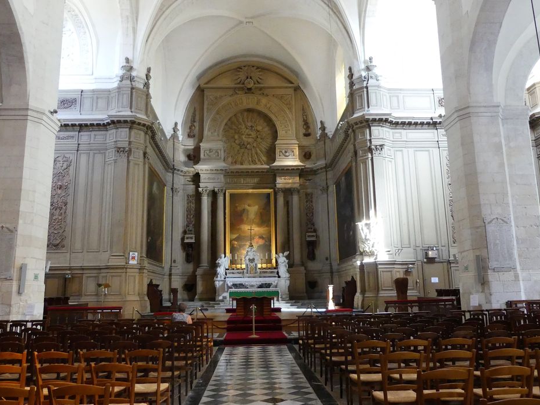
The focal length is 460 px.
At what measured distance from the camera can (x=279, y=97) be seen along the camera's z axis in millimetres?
27654

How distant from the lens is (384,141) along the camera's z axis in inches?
744

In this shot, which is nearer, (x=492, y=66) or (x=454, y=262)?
(x=492, y=66)

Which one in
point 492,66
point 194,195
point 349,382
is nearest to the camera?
point 349,382

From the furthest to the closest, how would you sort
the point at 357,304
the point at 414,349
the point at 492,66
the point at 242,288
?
the point at 242,288 > the point at 357,304 > the point at 492,66 > the point at 414,349

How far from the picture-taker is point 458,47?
11701 millimetres

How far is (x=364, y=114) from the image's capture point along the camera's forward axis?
18694mm

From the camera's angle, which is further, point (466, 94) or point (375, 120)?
point (375, 120)

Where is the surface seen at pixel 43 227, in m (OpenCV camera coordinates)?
(-5.64, 0.63, 11.33)

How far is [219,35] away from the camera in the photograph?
24.7m

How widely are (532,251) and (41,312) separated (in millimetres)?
12098

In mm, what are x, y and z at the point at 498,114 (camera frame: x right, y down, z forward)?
(5554, -2145, 11269)

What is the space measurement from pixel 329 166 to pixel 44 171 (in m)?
16.7

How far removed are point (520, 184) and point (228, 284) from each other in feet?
47.6

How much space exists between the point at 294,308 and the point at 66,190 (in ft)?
37.0

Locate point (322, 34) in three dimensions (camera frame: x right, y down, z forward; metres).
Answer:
(2.76, -8.84, 24.21)

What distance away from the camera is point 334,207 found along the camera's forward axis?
2469 centimetres

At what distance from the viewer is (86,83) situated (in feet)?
65.5

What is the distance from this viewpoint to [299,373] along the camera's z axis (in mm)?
8065

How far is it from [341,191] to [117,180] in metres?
10.5

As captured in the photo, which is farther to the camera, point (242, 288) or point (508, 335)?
point (242, 288)

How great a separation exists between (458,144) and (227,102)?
17.9 metres

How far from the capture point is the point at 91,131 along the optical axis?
63.7 feet
